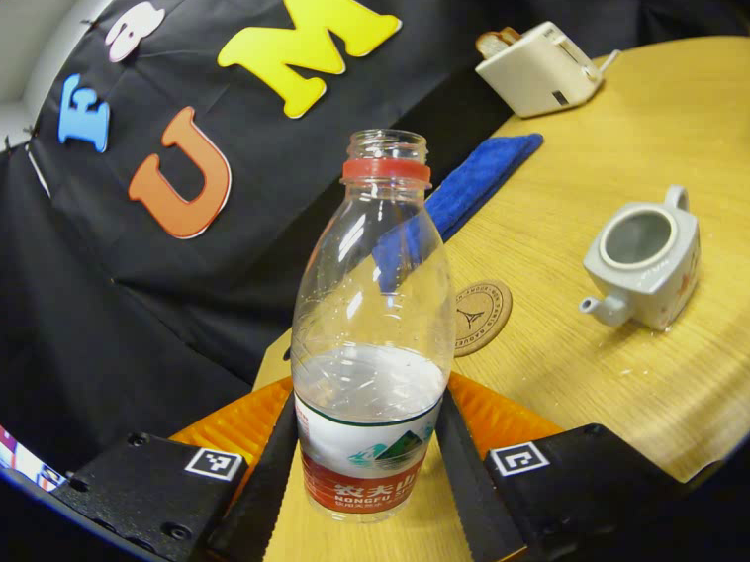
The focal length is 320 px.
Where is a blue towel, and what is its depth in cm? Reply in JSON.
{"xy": [502, 153], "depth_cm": 45.0}
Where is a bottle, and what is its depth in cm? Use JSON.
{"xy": [374, 325], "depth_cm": 9.1}
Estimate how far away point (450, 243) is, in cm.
41.7
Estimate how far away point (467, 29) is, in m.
0.506
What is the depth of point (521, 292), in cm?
24.6
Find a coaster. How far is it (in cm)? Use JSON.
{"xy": [484, 300], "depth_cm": 27.3}
